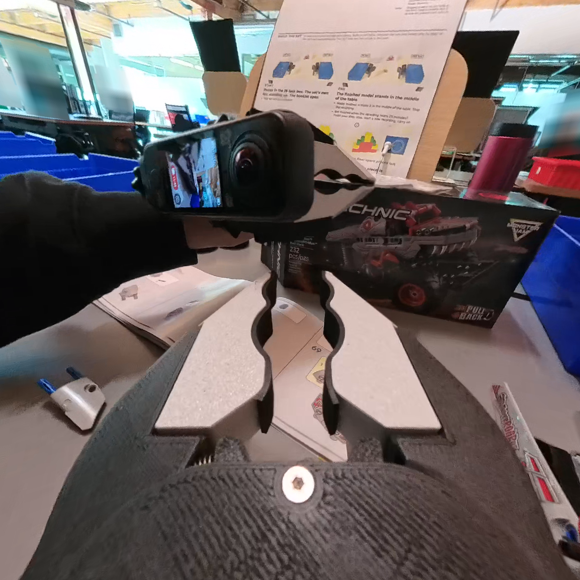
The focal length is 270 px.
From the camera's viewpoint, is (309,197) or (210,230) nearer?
(309,197)

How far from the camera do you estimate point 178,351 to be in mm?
84

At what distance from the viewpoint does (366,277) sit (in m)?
0.33

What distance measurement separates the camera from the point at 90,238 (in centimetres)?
20.3

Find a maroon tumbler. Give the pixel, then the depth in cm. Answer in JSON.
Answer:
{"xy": [497, 164], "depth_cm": 40.2}

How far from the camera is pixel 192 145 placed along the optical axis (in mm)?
134

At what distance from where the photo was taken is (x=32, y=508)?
0.15m

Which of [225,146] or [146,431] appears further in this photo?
[225,146]

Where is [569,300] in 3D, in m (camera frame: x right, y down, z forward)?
(0.301, 0.012, 0.279)

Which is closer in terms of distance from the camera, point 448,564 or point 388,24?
point 448,564

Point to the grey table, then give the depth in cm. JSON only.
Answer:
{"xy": [463, 351], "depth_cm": 27.6}

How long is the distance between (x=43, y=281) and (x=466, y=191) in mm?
404

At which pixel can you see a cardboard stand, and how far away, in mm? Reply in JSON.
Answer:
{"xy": [438, 124], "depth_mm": 360}

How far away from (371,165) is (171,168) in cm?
32.4

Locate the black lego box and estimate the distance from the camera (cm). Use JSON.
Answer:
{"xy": [428, 254], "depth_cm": 29.2}

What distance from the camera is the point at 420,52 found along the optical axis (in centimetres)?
37.1

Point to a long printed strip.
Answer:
(522,452)

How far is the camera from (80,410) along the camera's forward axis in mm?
188

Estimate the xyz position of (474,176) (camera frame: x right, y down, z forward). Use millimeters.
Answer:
(302, -184, 433)

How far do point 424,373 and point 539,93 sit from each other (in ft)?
23.82

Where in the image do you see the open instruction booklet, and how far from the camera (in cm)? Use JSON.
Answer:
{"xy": [300, 355], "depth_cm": 25.2}

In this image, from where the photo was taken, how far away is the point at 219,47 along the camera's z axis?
1.62m

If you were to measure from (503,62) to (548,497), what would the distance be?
1618 millimetres
